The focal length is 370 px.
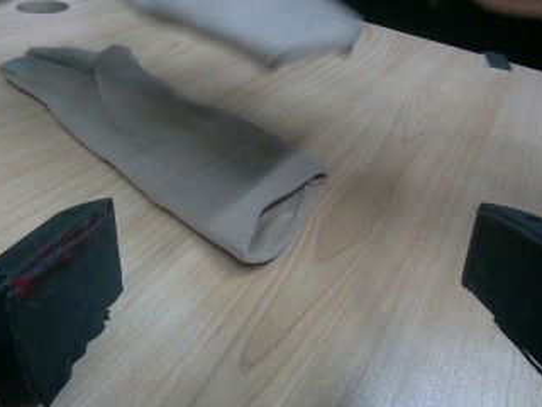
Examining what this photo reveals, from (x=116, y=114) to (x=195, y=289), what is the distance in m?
0.138

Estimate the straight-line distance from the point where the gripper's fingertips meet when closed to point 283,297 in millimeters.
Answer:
46

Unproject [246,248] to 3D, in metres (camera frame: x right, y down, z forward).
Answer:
(-0.011, 0.020, 0.162)

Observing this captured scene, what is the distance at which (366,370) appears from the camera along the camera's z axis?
130mm

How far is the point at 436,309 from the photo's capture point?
15.2cm

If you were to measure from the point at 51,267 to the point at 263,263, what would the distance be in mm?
105

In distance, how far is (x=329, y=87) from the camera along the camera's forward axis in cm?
30.3

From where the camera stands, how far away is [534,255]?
0.238 ft

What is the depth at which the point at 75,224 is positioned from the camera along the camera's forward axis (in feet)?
0.234

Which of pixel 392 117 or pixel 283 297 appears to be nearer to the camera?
pixel 283 297

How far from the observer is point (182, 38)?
351 mm

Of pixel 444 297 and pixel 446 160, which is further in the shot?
pixel 446 160

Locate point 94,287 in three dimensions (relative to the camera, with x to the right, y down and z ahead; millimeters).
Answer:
(-37, 18, 75)

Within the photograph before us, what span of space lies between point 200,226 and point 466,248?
0.129 meters

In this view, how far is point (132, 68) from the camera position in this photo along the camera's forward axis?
256 mm

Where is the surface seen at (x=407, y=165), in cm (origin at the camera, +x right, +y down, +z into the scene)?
(8.4, -2.4, 23.1)

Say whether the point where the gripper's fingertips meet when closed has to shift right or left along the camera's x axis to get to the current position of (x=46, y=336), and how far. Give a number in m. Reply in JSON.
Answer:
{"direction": "left", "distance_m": 0.044}

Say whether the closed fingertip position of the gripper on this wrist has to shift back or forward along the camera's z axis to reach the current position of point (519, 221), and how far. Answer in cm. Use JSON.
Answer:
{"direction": "back", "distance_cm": 3.6}

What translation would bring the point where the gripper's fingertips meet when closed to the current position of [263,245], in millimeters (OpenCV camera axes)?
(-9, 11, 54)

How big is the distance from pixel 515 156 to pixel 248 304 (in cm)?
21.7

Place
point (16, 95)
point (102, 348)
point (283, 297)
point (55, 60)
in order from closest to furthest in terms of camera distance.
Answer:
point (102, 348), point (283, 297), point (16, 95), point (55, 60)

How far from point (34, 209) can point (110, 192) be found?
1.35 inches

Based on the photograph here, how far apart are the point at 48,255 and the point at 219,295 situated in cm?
8.9

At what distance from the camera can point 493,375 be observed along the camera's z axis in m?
0.134

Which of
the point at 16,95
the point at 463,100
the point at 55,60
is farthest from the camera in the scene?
the point at 463,100

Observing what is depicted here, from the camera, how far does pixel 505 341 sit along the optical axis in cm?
14.5
